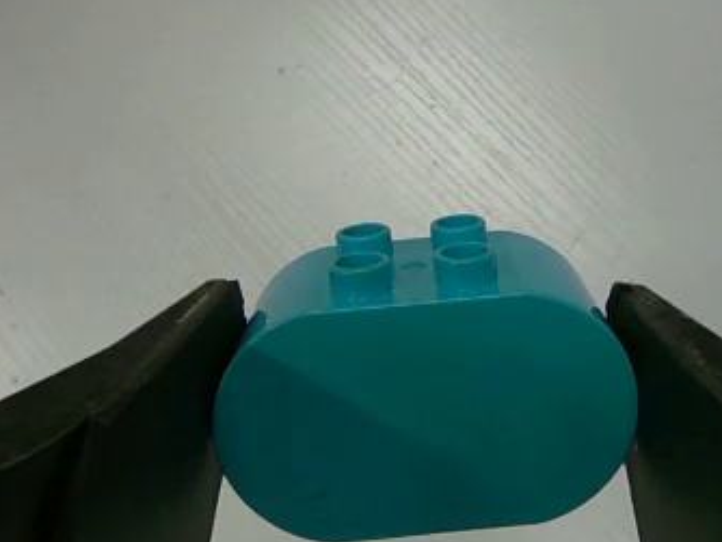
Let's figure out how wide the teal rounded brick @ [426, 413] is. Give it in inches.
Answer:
Probably around 2.4 inches.
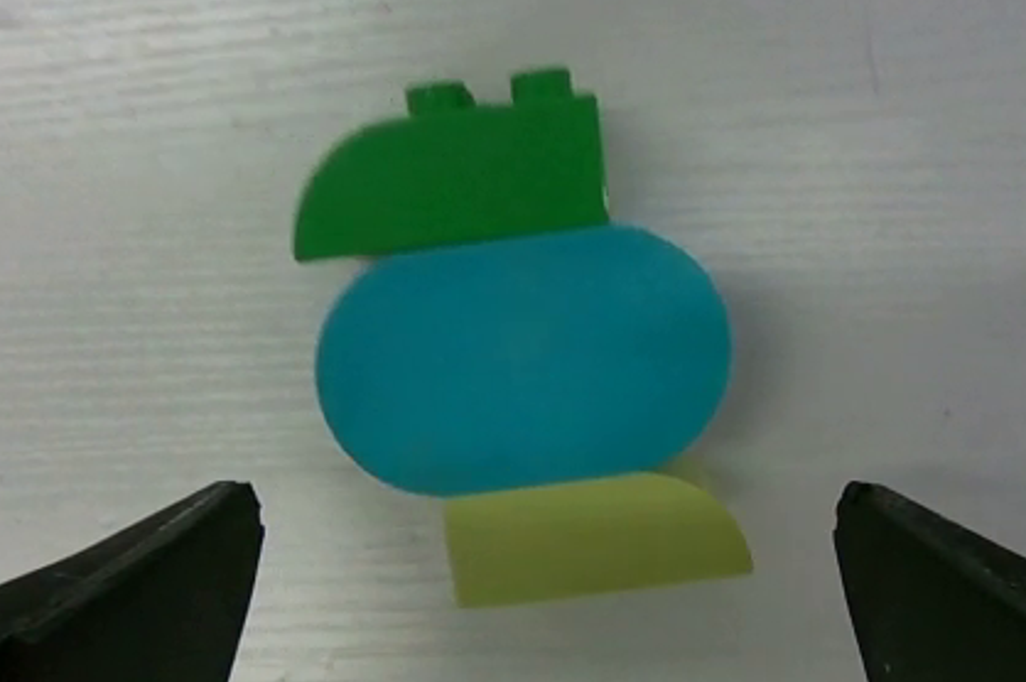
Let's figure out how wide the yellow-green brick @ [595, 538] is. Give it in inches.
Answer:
Probably around 0.7 inches.
